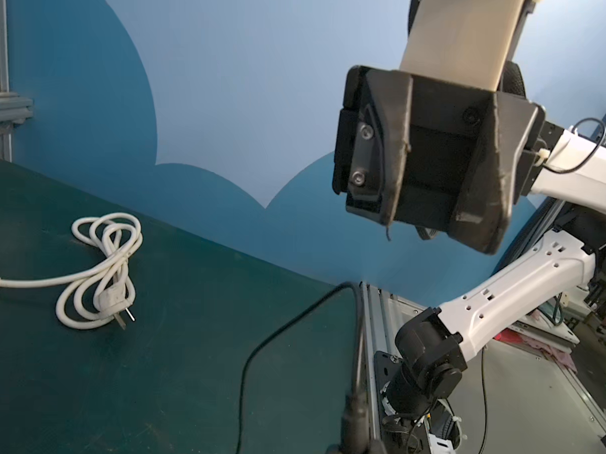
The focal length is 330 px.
- Depth of the point at 148,173 from the viewer (metres)? Digits only.
= 0.661
- If you measured straight from the point at 310,229 to the point at 242,427 with a ruler, what would you get (metres)? Digits only.
= 0.370
- Identify whichever of the point at 91,352 and the point at 377,47 lies farther from the camera.
= point at 377,47
- whats closer to the camera the point at 242,427 or the point at 310,229
= point at 242,427
- Is the point at 98,183 more than 0.5 m from where the picture was taken? Reply YES or NO.
= YES
- At what distance from the camera does the point at 231,166 appear (metres)? Digits only.
= 0.640
- Distance, the point at 148,173 to the point at 231,166 (metres)? Digits only.
= 0.147
